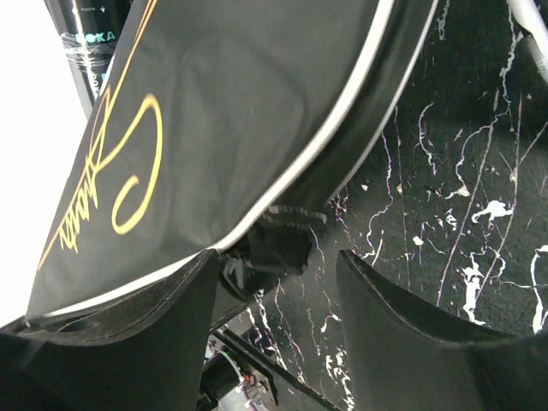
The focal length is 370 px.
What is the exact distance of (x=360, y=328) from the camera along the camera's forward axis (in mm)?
103

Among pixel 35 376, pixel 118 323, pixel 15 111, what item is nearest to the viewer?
pixel 35 376

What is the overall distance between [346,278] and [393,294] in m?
0.03

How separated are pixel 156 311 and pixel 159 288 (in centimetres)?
1.7

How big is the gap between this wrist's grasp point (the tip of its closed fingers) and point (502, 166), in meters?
0.12

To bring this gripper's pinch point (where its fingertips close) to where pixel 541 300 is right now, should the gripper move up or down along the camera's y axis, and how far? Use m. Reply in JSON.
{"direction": "down", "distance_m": 0.028}

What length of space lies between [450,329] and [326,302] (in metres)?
0.28

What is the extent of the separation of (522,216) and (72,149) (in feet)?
2.35

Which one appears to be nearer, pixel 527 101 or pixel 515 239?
pixel 527 101

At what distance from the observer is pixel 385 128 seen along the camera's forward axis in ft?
0.71

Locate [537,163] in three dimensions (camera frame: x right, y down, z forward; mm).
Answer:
(120, -19, 165)

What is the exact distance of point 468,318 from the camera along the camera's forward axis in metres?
0.23

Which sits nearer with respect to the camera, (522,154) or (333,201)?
(522,154)

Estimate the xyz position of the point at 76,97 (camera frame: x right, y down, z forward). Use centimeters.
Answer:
(-35.6, -19.5, 67.1)

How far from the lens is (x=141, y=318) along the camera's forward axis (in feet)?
0.26

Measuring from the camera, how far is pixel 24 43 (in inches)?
24.05

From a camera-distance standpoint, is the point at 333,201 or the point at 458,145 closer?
the point at 458,145

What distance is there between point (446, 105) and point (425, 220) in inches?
2.81

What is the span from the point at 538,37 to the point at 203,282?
0.16m

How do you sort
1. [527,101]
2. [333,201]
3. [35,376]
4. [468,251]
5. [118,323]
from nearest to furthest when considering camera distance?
[35,376], [118,323], [527,101], [468,251], [333,201]

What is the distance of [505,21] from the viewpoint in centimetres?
15.2

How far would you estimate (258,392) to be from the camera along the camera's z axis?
59.9 cm

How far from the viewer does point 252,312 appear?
0.49 metres

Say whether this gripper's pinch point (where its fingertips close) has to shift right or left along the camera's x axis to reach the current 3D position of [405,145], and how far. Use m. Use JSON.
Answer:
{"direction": "right", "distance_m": 0.075}

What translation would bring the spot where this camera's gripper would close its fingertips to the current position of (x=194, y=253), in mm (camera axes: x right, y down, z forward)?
(-35, -1, 10)

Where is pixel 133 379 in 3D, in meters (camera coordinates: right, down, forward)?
(-0.025, 0.030, 0.064)

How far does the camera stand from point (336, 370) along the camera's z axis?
1.269 ft
